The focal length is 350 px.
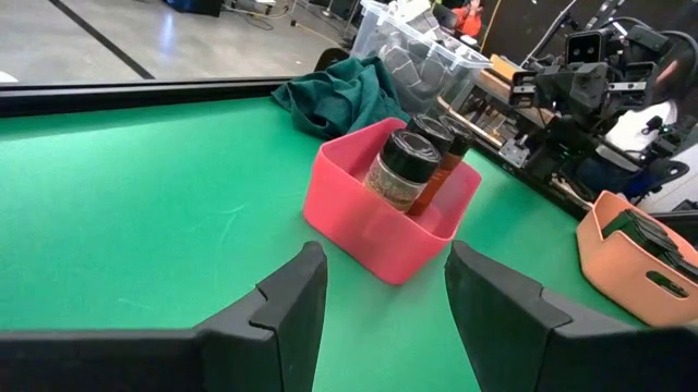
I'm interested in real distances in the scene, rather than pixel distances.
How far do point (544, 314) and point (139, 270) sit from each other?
0.266 metres

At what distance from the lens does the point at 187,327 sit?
231 millimetres

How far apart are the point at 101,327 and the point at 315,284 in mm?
197

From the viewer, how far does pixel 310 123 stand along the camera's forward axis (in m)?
0.491

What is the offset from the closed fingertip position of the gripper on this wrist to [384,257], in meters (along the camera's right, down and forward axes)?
(0.019, 0.033, 0.207)

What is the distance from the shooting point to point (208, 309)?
24.7cm

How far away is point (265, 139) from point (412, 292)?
10.12 inches

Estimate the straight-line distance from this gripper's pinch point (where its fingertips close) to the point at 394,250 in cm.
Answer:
19.9

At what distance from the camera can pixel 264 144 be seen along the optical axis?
438 millimetres

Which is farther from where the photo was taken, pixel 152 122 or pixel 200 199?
pixel 152 122

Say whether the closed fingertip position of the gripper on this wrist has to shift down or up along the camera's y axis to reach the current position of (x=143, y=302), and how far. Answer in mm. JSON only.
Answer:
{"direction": "down", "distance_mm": 49}

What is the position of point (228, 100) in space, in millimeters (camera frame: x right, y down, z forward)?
(-170, -135, 482)

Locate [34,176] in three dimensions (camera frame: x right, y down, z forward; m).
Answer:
(-0.245, -0.017, 0.270)

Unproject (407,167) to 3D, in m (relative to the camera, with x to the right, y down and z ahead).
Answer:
(0.043, -0.025, 0.279)

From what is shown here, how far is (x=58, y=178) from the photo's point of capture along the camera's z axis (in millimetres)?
279

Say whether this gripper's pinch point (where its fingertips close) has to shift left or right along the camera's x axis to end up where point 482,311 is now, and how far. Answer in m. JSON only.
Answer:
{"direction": "right", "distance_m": 0.020}

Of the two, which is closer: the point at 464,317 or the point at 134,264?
the point at 464,317

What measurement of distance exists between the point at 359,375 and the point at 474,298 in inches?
7.98

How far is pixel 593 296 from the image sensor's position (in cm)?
52.4

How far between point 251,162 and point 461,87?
44.7 centimetres

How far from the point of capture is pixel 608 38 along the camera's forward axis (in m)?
0.452

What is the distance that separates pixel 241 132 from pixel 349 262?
222mm

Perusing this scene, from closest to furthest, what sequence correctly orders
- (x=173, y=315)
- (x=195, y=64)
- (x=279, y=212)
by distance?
1. (x=173, y=315)
2. (x=279, y=212)
3. (x=195, y=64)

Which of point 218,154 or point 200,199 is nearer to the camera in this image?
point 200,199

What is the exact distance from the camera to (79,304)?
21.6 cm

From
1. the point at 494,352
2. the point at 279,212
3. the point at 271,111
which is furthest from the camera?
the point at 271,111

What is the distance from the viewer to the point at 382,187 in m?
0.296
